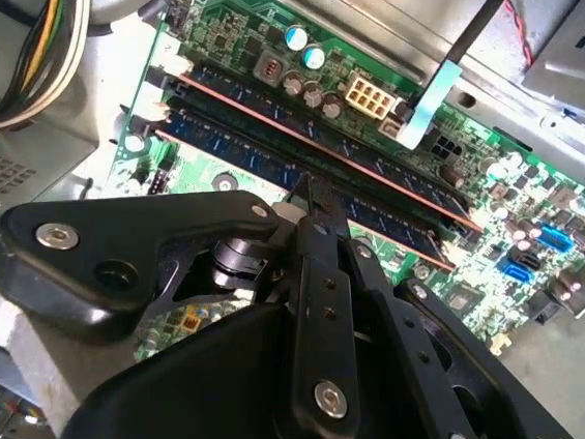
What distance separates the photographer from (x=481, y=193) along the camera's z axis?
0.649 feet

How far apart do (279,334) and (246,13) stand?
129mm

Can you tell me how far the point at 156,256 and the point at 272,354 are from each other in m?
0.029

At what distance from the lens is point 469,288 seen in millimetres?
227

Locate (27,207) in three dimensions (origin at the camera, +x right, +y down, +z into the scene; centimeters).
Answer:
(-4.7, -0.2, 7.2)

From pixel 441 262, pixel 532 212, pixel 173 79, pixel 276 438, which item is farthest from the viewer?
pixel 532 212

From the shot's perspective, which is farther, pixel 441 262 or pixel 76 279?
pixel 441 262

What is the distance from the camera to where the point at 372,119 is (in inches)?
6.86

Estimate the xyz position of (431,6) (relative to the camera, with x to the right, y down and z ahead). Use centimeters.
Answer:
(6.0, -9.1, 17.3)

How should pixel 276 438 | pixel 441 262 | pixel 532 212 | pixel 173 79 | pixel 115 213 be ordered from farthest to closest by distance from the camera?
pixel 532 212, pixel 441 262, pixel 173 79, pixel 115 213, pixel 276 438

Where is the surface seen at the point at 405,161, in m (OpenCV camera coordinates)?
(0.053, -0.027, 0.189)

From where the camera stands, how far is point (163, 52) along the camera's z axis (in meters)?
0.163

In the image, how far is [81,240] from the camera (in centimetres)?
7.2

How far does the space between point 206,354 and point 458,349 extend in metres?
0.063

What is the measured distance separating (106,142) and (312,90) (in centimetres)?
9.9

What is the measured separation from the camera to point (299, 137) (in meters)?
0.153

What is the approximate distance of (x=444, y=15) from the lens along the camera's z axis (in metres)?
0.174

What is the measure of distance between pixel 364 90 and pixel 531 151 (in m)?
0.097

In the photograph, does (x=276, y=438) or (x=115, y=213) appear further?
(x=115, y=213)

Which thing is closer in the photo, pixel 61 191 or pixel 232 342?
pixel 232 342

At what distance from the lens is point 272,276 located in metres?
0.108

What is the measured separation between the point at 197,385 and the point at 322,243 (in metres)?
0.057

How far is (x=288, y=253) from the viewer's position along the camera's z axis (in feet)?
0.357
